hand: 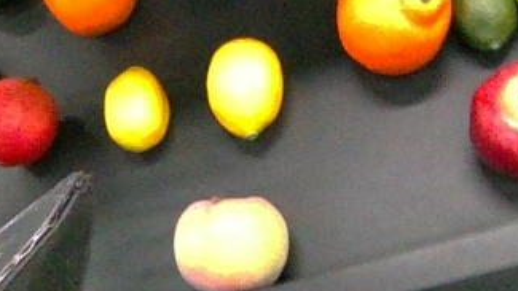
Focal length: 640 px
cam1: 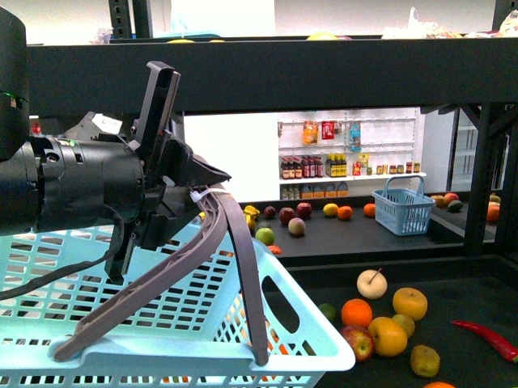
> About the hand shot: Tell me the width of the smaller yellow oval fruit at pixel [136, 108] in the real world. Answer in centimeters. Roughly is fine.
6 cm wide.
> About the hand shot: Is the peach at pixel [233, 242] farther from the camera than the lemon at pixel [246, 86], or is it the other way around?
Probably the lemon.
